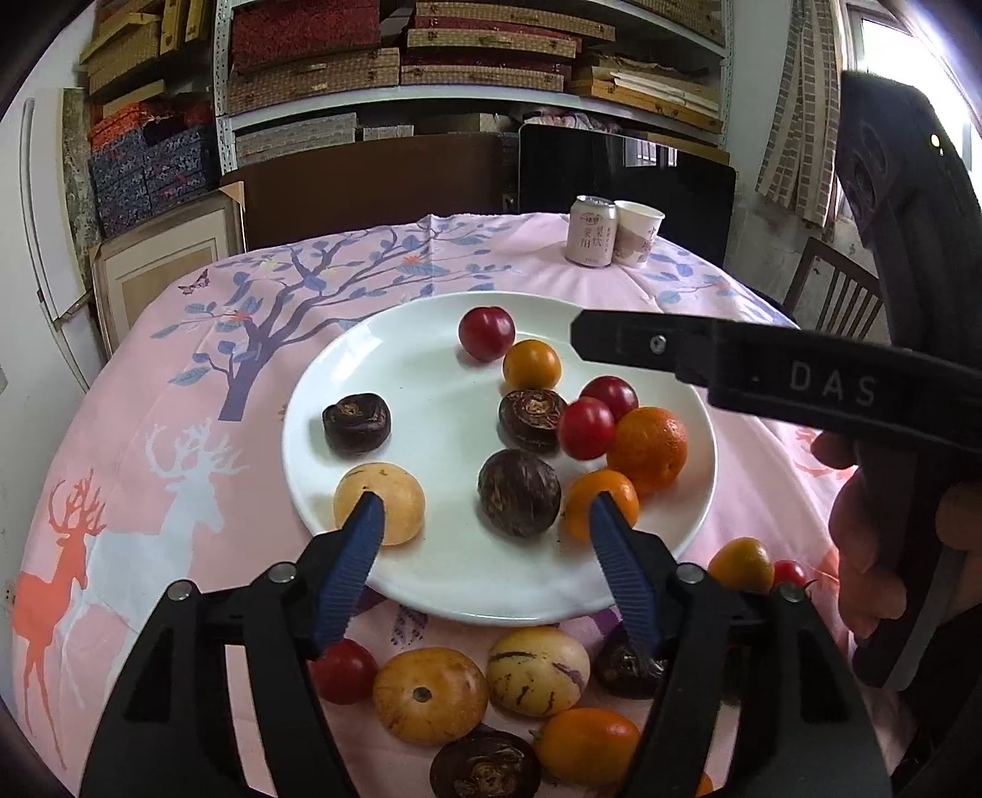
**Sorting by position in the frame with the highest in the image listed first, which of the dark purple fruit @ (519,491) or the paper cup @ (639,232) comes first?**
the paper cup

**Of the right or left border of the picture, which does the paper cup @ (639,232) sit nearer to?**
right

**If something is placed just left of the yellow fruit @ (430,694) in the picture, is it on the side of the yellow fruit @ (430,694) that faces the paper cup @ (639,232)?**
no

